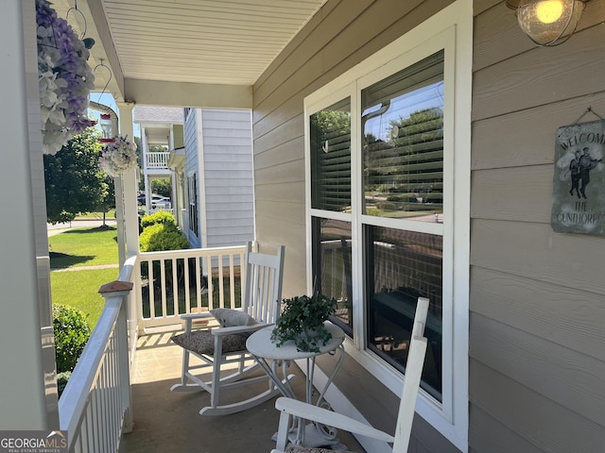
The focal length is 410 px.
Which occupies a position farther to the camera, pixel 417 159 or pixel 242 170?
pixel 242 170

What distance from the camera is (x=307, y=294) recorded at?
3.13m

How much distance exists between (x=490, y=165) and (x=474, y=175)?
8 cm

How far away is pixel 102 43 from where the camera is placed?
8.71 ft

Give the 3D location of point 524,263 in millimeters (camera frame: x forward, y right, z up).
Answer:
(1242, 668, -112)

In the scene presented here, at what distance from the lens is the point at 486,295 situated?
1.40m

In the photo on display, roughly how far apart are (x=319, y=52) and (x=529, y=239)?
6.81 ft

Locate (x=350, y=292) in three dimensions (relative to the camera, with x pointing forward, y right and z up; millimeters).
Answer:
(2477, 287, -395)

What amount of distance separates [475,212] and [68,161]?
977 cm

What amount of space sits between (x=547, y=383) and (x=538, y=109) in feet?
2.56

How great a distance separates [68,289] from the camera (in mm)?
7551

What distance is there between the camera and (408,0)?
176 cm

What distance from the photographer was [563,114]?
1.09 meters

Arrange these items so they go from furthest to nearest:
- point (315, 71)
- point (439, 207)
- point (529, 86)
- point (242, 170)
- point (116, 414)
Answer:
1. point (242, 170)
2. point (315, 71)
3. point (116, 414)
4. point (439, 207)
5. point (529, 86)

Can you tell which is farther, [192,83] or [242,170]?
[242,170]

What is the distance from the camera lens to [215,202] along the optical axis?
6879 mm

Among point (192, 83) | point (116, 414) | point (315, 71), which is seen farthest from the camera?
point (192, 83)

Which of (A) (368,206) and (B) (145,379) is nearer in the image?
(A) (368,206)

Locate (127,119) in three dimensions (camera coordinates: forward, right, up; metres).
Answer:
(4.13, -1.76, 1.08)

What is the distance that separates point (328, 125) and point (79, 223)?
783 inches

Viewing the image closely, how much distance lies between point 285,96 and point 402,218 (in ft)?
6.64

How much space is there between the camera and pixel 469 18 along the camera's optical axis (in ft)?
4.60

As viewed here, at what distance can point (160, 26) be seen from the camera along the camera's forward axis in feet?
9.85
